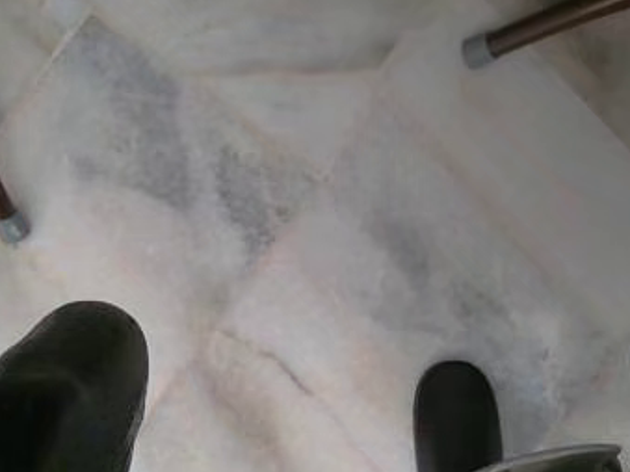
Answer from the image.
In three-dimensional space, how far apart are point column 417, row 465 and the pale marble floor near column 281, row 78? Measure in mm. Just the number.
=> 340
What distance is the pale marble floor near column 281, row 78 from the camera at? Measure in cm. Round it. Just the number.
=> 65
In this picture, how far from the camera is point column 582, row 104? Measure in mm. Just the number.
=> 621
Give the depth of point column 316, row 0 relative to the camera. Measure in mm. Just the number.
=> 652
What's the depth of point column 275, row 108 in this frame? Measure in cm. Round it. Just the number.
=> 64
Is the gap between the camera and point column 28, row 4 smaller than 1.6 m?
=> Yes
